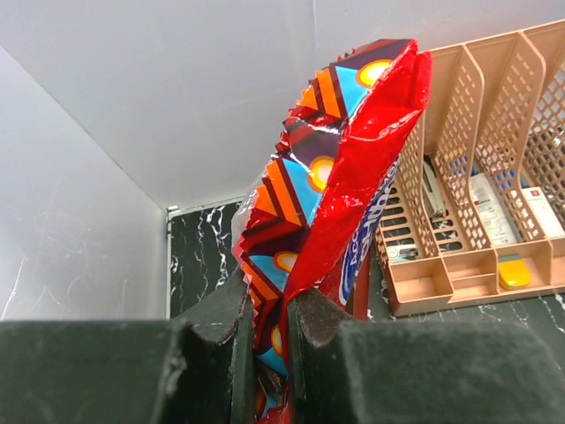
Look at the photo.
- the point at (314, 239) z distance from camera: 3.7in
- distance from the point at (259, 166) to the point at (176, 304): 13.1in
- 3D dist the point at (137, 34) to the point at (438, 298): 22.7in
- the point at (252, 408) camera range: 3.4in
